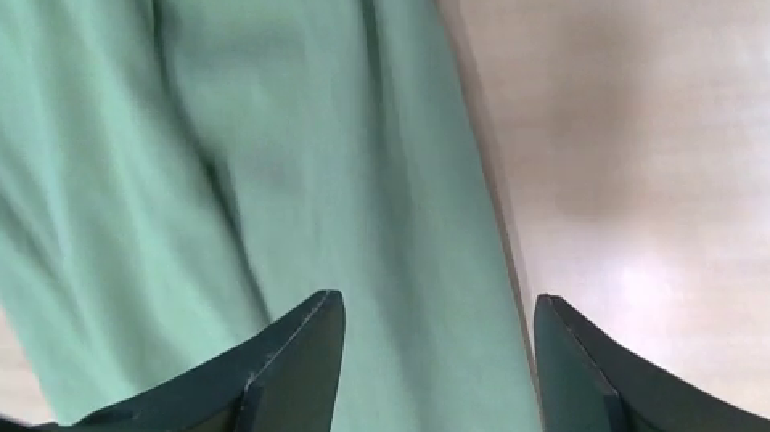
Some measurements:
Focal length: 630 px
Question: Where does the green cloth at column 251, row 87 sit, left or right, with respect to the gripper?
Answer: left

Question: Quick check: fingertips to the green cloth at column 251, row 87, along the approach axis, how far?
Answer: 69 mm

